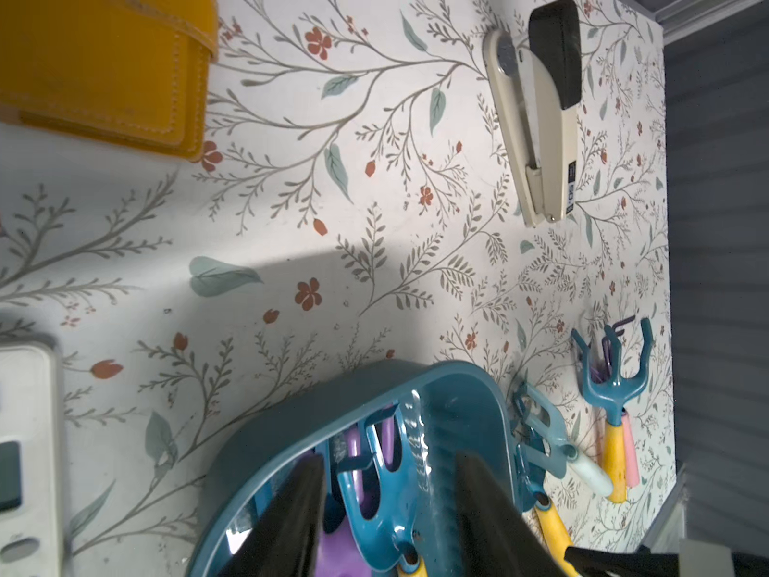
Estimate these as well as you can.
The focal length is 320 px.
**Question:** Estimate how much forward motion is left before the fingertips come level with the yellow wallet. Use a full sentence.
**Answer:** Along the gripper's pointing direction, the yellow wallet lies ahead of the fingertips by 2.9 inches.

**Question:** how far ahead along the gripper direction is the stapler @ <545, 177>
Use a full sentence.
**Answer:** In the gripper's forward direction, the gap from the tips to the stapler measures 8.4 inches.

**Question:** If the end effector should aim straight at the yellow wallet, what in-plane move is needed? Use a full sentence.
**Answer:** Lining up the fingers on the yellow wallet means moving them 4.1 inches left and 4.0 inches up.

**Question:** Align with the pink handle @ <625, 419>: left or right? Use a full sentence.
**Answer:** From the hand's current position, the pink handle @ <625, 419> is to the right.

